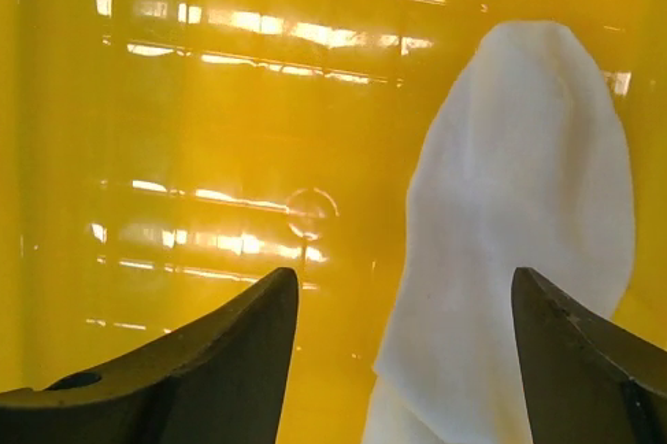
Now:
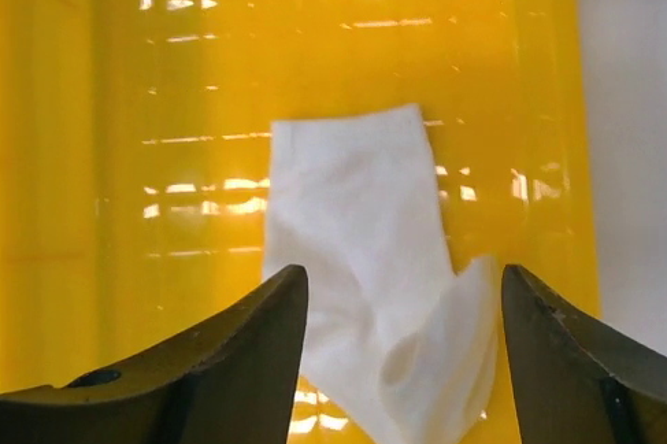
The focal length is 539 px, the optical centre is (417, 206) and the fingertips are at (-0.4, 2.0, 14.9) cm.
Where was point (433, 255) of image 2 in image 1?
[475, 271]
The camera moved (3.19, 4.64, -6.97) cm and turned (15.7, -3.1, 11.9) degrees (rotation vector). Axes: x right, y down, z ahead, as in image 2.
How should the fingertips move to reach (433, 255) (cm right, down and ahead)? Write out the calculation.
Match in image 1: (475, 271)
Lens distortion: small
With the camera's turn undone = (475, 271) rotated by (-15.7, 3.1, -11.9) degrees = (539, 412)
Disparity in y = 412 - 255 = 157 px
Pixels from centre = 412 - 206 = 206 px
Depth = (focal length * move down - pixels from centre * move ahead) / disparity = (539 * 4.64 - 206 * (-6.97)) / 157 = (2500.96 - (-1435.82)) / 157 = 3936.78 / 157 = 25.1 cm
Right of the camera = (x - centre x) * depth / focal length = (433 - 417) * 25.1 / 539 = 0.7 cm
Down from the camera = (y - centre y) * depth / focal length = (255 - 206) * 25.1 / 539 = 2.3 cm
Offset = (right, down, depth) - fingertips = (0.7, 2.3, 25.1) - (-0.4, 2.0, 14.9) = (1.1, 0.3, 10.2) cm
If I closed now, would that point be between the fingertips? no
